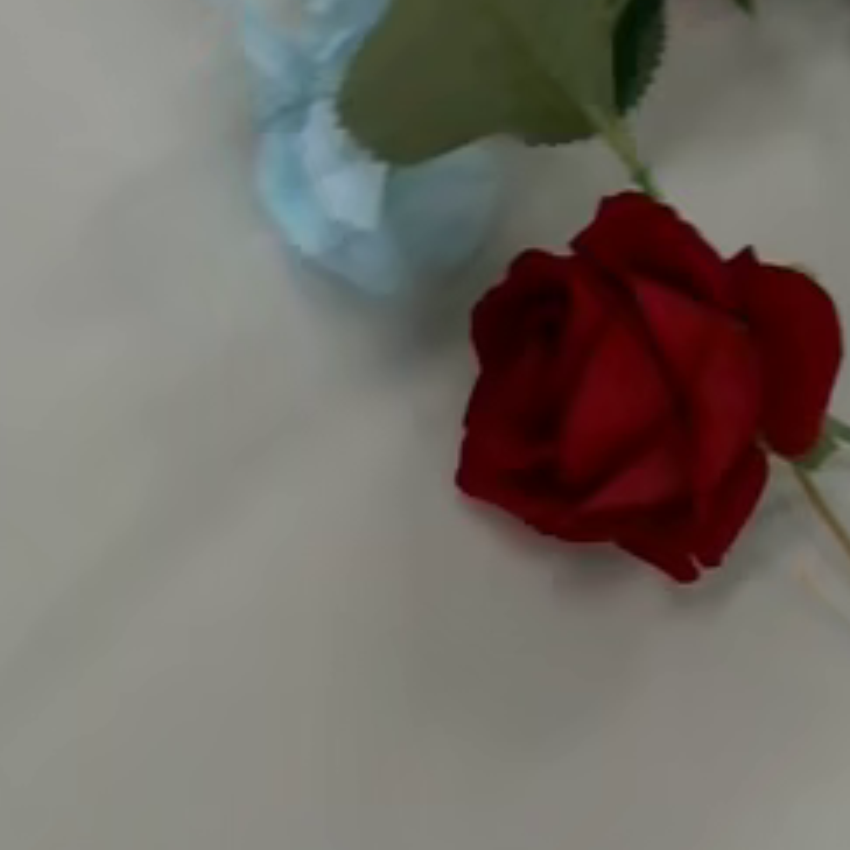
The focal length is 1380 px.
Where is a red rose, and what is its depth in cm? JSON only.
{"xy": [652, 390], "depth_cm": 31.9}
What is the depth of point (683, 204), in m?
0.419
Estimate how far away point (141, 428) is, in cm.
34.0
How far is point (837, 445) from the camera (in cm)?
40.7
